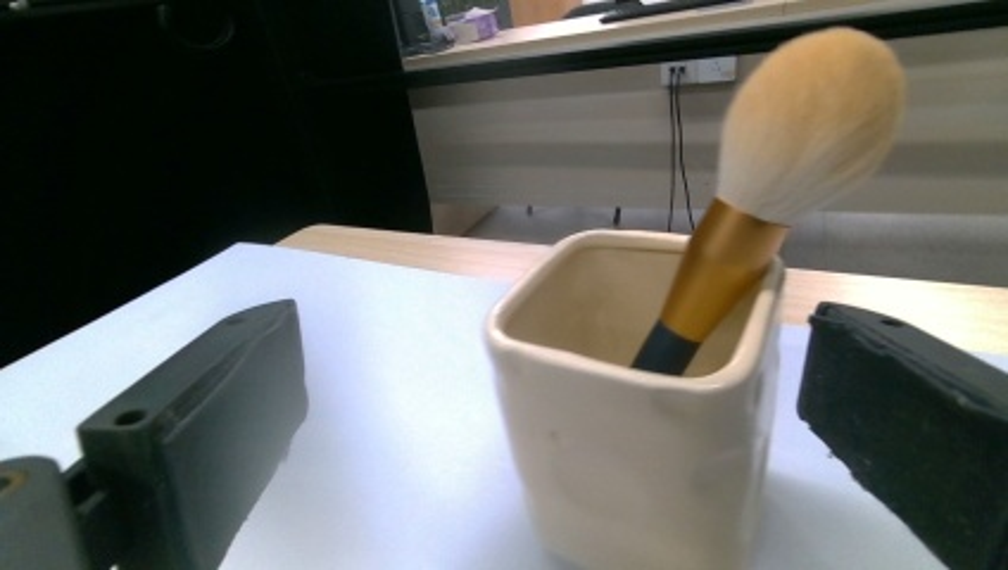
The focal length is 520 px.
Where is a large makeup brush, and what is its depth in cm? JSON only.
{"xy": [816, 105], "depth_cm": 13.1}
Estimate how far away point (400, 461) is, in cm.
26.6
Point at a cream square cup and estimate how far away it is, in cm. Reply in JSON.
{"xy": [638, 445], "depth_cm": 14.2}
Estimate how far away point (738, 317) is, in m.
0.169
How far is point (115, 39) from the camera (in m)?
1.167
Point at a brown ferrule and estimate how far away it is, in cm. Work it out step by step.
Pixel: (735, 241)
Endpoints: (680, 335), (751, 217)
Span in pixels = sqrt((751 - 680)^2 + (335 - 217)^2) = 138 px
Physical span: about 4.4 cm
Distance from the camera = focal length * physical span / span in pixels = 520 * 4.4 / 138 = 16.6 cm
